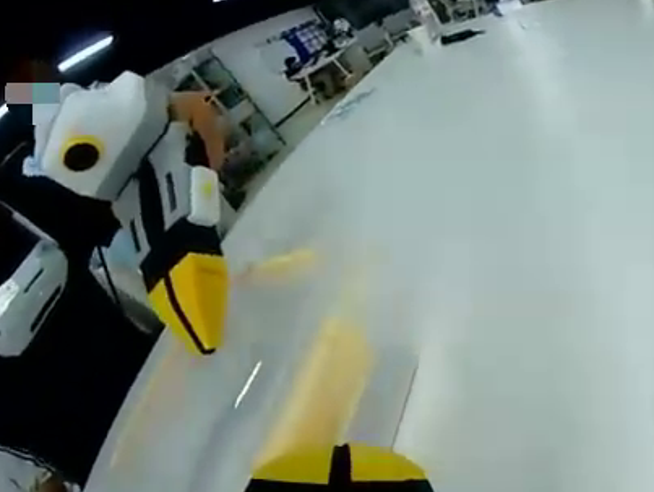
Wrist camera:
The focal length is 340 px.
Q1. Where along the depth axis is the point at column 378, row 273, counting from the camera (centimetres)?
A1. 28.1 cm

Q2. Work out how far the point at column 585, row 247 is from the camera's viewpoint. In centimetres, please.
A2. 17.5 cm

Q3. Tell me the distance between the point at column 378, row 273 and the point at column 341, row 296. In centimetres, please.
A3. 3.7 cm

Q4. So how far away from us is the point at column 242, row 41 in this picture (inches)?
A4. 196.2 in

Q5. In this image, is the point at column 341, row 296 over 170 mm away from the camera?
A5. yes

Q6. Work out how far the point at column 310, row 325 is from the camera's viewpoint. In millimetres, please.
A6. 282 mm

